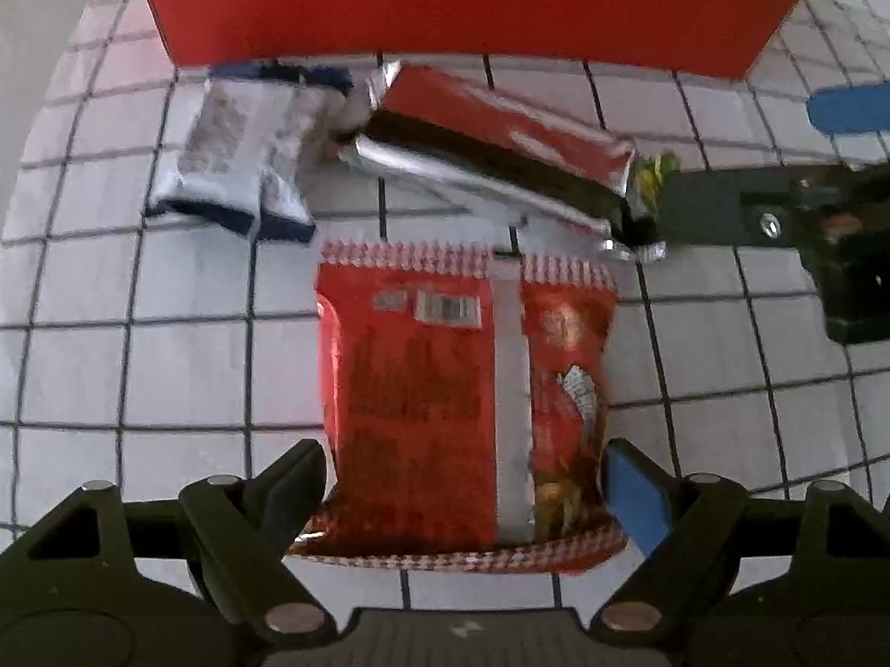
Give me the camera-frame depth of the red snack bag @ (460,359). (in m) The depth is 0.15m.
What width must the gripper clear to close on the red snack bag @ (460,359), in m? 0.07m
